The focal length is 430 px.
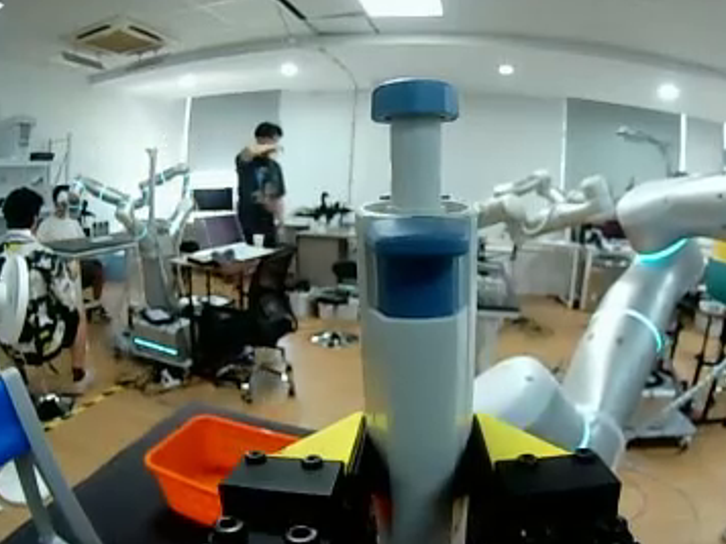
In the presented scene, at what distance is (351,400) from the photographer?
7.947 feet

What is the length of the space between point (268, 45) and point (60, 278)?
9.416 feet

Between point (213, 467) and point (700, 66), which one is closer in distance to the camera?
point (213, 467)

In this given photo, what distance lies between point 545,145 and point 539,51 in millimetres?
1650

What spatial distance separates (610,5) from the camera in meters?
2.163

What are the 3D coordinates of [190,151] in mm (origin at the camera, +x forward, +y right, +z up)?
(5804, -2549, 1710)

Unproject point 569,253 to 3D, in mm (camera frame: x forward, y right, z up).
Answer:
(4722, 2443, 206)

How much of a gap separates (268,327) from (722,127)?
5.885m

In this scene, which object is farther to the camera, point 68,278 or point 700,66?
point 700,66

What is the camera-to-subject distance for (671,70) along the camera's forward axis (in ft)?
9.138

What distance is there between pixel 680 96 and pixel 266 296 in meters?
4.466

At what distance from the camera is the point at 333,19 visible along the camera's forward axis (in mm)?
3147

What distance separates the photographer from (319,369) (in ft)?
9.268

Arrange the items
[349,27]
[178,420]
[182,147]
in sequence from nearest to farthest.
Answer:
[178,420] → [349,27] → [182,147]

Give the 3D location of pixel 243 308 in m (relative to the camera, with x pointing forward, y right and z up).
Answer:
(2.671, -0.758, -0.234)

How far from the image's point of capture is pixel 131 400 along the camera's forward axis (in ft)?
7.162

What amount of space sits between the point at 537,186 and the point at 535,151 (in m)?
2.561

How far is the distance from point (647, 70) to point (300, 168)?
416.3cm

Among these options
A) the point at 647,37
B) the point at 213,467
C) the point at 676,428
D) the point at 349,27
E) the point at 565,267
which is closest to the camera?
the point at 213,467

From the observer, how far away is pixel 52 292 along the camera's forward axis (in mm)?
1770

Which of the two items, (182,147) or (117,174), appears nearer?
(117,174)

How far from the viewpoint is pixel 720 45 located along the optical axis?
7.046ft

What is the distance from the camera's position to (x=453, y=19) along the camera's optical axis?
117.48 inches
